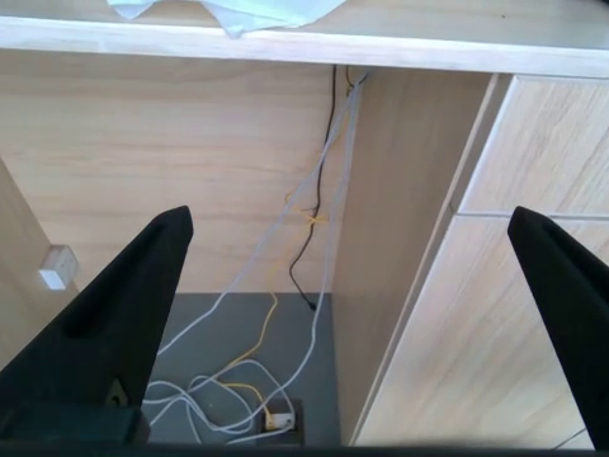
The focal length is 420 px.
[INFO] the spot at pixel (582, 62) z-depth: 0.25 m
[INFO] camera range to the spot at pixel (10, 34): 0.24 m
[INFO] distance from the spot at pixel (10, 34) to the spot at pixel (428, 361): 0.50 m
[INFO] closer: the spot at pixel (497, 384) or the spot at pixel (229, 434): The spot at pixel (497, 384)
[INFO] distance camera to the spot at pixel (428, 361): 0.53 m
[INFO] the spot at pixel (22, 257) depth value: 0.97 m
[INFO] the spot at pixel (171, 140) observed depth: 0.87 m
